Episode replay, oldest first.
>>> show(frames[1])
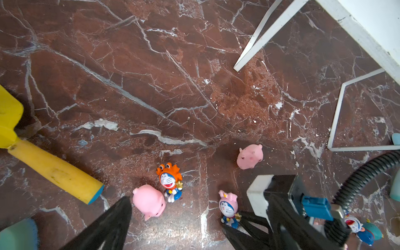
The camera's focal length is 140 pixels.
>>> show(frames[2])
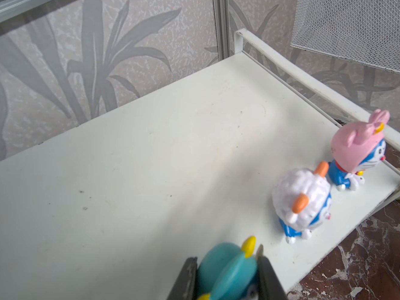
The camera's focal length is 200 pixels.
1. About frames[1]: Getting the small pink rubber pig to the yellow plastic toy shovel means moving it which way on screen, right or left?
left
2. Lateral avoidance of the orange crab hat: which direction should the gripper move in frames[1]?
right
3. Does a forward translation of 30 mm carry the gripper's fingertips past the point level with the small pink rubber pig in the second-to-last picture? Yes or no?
no
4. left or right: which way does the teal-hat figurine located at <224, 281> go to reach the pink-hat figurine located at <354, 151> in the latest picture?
right
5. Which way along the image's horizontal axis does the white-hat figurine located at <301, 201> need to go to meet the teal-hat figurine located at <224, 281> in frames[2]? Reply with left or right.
left
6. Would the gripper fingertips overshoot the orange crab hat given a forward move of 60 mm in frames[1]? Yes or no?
no
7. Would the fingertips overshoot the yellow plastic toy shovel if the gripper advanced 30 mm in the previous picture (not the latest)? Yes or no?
no
